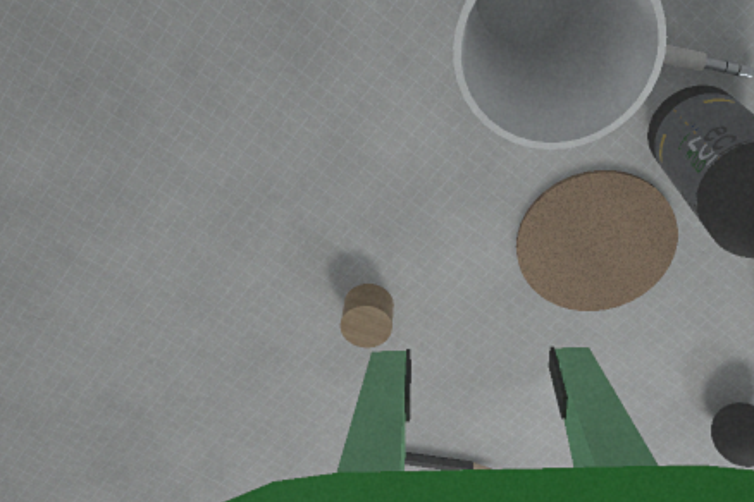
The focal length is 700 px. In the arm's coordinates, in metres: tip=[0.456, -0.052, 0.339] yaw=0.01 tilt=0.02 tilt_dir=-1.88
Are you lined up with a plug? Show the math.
Plug: at (704, 62)
Where the gripper would land: (447, 38)
Error right in the picture ≈ 0.140 m
Error up in the picture ≈ -0.013 m
Picture right, in the arm's axes = (cos(yaw), sin(yaw)) = (cos(0.01), sin(0.01)) = (1.000, 0.010)
Picture up, in the arm's axes = (-sin(yaw), cos(yaw)) = (-0.010, 1.000)
Move = error right · picture right + error up · picture up = 0.140 · (1.000, 0.010) + (-0.013) · (-0.010, 1.000) = (0.140, -0.012) m
New position = tip + move = (0.456, -0.052) + (0.140, -0.012) = (0.596, -0.064) m
Length of the move = √(0.140² + (-0.012)²) = 0.141 m
Lined up (within 0.02 m)? 0.141 ≥ 0.02, so no
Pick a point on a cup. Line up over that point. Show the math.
Cup: at (558, 42)
Where the gripper would land: (447, 38)
Error right in the picture ≈ 0.058 m
Error up in the picture ≈ 0.001 m
Picture right, in the arm's axes = (cos(yaw), sin(yaw)) = (cos(0.01), sin(0.01)) = (1.000, 0.010)
Picture up, in the arm's axes = (-sin(yaw), cos(yaw)) = (-0.010, 1.000)
Move = error right · picture right + error up · picture up = 0.058 · (1.000, 0.010) + 0.001 · (-0.010, 1.000) = (0.058, 0.002) m
New position = tip + move = (0.456, -0.052) + (0.058, 0.002) = (0.514, -0.050) m
Length of the move = √(0.058² + 0.002²) = 0.058 m
Already lined up (within 0.02 m)? 0.058 ≥ 0.02, so no
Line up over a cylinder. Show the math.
Cylinder: at (367, 315)
Where the gripper would land: (447, 38)
Error right in the picture ≈ -0.051 m
Error up in the picture ≈ -0.167 m
Picture right, in the arm's axes = (cos(yaw), sin(yaw)) = (cos(0.01), sin(0.01)) = (1.000, 0.010)
Picture up, in the arm's axes = (-sin(yaw), cos(yaw)) = (-0.010, 1.000)
Move = error right · picture right + error up · picture up = -0.051 · (1.000, 0.010) + (-0.167) · (-0.010, 1.000) = (-0.049, -0.168) m
New position = tip + move = (0.456, -0.052) + (-0.049, -0.168) = (0.407, -0.220) m
Length of the move = √((-0.049)² + (-0.168)²) = 0.175 m
Already lined up (within 0.02 m)? 0.175 ≥ 0.02, so no
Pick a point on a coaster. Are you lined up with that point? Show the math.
Coaster: at (596, 241)
Where the gripper would land: (447, 38)
Error right in the picture ≈ 0.093 m
Error up in the picture ≈ -0.128 m
Picture right, in the arm's axes = (cos(yaw), sin(yaw)) = (cos(0.01), sin(0.01)) = (1.000, 0.010)
Picture up, in the arm's axes = (-sin(yaw), cos(yaw)) = (-0.010, 1.000)
Move = error right · picture right + error up · picture up = 0.093 · (1.000, 0.010) + (-0.128) · (-0.010, 1.000) = (0.094, -0.127) m
New position = tip + move = (0.456, -0.052) + (0.094, -0.127) = (0.550, -0.179) m
Length of the move = √(0.094² + (-0.127)²) = 0.158 m
Lined up (within 0.02 m)? 0.158 ≥ 0.02, so no
